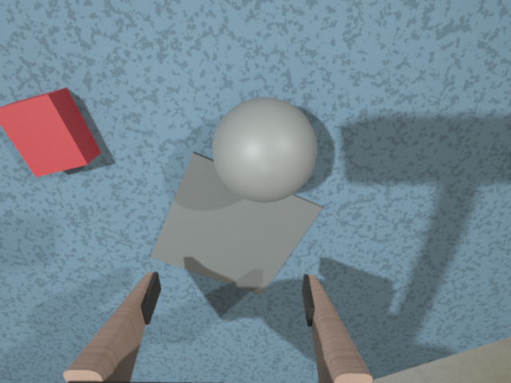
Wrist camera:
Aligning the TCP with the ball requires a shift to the right.
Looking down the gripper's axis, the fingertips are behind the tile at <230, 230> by 2 cm.
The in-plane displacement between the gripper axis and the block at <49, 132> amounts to 7 cm left and 7 cm up.
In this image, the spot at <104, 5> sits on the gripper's left.
